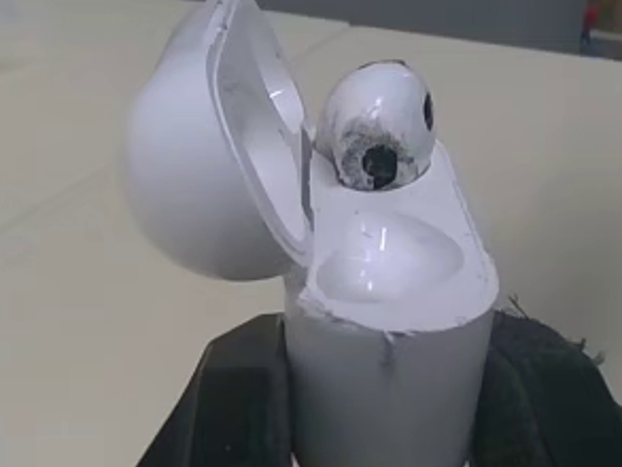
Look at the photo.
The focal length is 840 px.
If the lid is struck on the side facing toward the earbud at <376, 132>, which way does it get knocked from the camera's view, right or left?
1) right
2) left
2)
If the lid and the earbud at <376, 132> are sorted by x with reverse=False, which ends up last, the earbud at <376, 132> or the lid?
1) the lid
2) the earbud
2)
